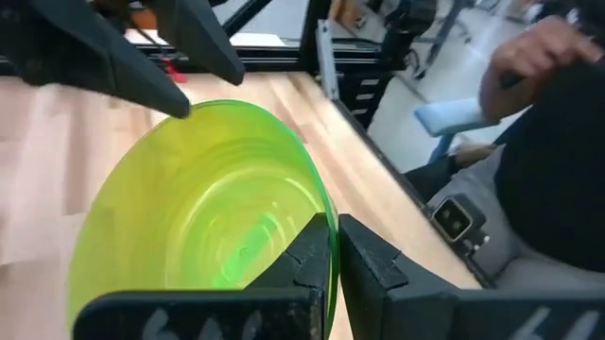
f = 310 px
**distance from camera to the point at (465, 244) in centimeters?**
36.5

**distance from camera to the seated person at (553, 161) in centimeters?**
59.2

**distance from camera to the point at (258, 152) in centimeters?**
14.9

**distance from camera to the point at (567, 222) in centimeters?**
58.5

